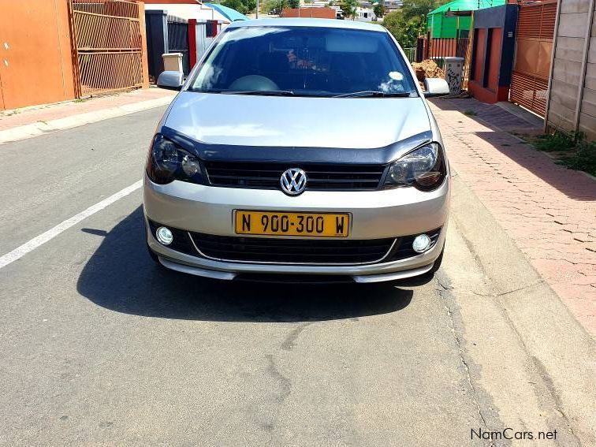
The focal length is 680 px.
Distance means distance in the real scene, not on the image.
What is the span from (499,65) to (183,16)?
2121 centimetres

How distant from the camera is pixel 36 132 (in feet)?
40.8

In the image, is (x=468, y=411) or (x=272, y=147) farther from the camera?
(x=272, y=147)

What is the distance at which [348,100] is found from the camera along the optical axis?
4.47 metres

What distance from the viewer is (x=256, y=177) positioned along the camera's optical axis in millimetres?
3607

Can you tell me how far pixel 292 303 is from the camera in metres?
4.05

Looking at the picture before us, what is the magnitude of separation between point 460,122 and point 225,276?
33.8 feet

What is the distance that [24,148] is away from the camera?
10375 millimetres

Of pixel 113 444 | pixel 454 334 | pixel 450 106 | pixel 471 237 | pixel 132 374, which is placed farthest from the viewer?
pixel 450 106

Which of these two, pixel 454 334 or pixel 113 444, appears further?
pixel 454 334

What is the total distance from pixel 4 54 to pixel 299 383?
46.0 feet

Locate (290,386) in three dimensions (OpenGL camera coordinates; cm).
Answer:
(-3, -74, -310)

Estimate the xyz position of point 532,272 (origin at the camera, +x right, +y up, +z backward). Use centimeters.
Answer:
(154, -32, -447)

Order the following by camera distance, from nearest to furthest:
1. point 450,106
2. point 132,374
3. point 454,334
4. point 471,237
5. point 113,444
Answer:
point 113,444 → point 132,374 → point 454,334 → point 471,237 → point 450,106

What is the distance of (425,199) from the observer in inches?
147

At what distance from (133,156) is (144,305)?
5796mm

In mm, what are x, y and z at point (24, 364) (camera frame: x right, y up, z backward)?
(-1300, -669, -3238)

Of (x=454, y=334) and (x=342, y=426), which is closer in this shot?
(x=342, y=426)

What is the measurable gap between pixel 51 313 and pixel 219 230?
1115 mm

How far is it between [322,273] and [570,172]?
509 centimetres

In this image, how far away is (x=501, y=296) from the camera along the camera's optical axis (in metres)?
4.29

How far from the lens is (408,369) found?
130 inches

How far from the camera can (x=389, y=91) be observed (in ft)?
15.6
